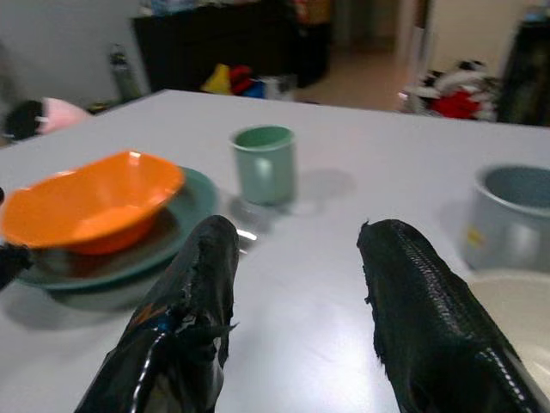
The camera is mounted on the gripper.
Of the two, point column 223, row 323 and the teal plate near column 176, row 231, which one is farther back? The teal plate near column 176, row 231.
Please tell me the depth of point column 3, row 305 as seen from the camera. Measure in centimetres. The camera is 32.2 cm from point column 3, row 305.
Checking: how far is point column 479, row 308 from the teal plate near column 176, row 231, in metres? Best guess: 0.351 m.
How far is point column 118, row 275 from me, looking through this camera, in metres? 0.318 m, roughly.
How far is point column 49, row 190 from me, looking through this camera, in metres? Roughly 0.402 m from the viewpoint.
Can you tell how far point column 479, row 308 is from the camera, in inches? 2.4 in from the camera.
